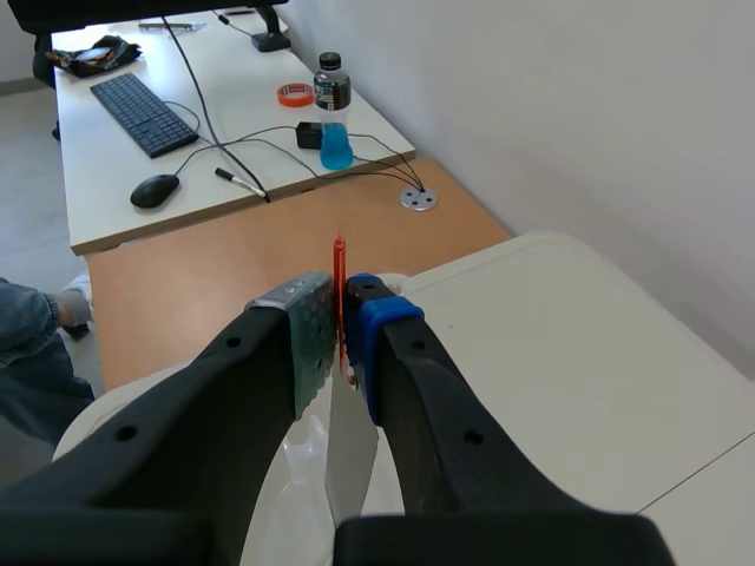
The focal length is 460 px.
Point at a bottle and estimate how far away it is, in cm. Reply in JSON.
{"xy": [332, 79], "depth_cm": 82.8}
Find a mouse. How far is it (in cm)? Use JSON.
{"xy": [158, 188], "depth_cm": 87.2}
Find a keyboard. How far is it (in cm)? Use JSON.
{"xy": [143, 114], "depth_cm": 106.5}
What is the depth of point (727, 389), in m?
0.400
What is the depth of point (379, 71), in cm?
107.4
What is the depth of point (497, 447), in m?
0.064
